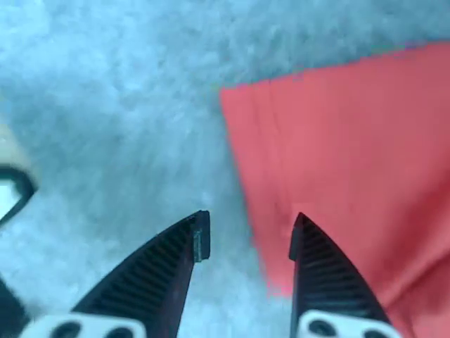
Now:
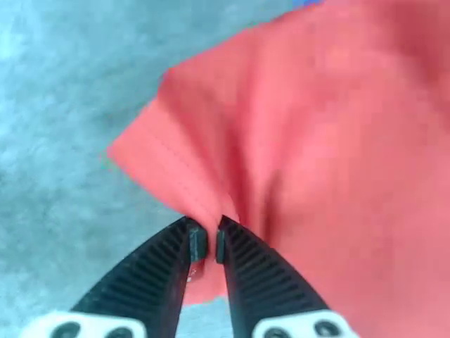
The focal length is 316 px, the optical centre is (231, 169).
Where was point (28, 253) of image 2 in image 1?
[123, 223]
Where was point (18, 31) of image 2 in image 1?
out of view
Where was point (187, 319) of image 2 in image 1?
[273, 311]
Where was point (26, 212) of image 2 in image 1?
[135, 182]
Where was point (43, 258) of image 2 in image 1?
[139, 230]
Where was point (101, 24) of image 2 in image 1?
out of view
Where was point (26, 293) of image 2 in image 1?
[108, 259]
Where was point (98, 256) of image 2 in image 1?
hidden
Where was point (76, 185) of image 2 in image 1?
[204, 165]
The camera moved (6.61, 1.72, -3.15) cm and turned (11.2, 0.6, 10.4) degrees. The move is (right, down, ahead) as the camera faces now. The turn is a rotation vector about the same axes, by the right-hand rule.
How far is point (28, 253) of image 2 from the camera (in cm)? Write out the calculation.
Same point in image 1: (123, 223)
Lens distortion: small
With the camera's turn undone = (123, 223) rotated by (-11.2, -0.6, -10.4) degrees = (131, 310)
Shift in x = 131 - 28 = 103 px
Pixels from centre = 131 - 231 = -100 px
Depth = (focal length × move right - pixels from centre × move ahead) / shift = (316 × 6.61 - (-100) × (-3.15)) / 103 = (2088.76 - 315) / 103 = 1773.76 / 103 = 17.2 cm
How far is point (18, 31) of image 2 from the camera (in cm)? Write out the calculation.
Same point in image 1: out of view, so can't triangulate
Depth ≈ 12.5 cm
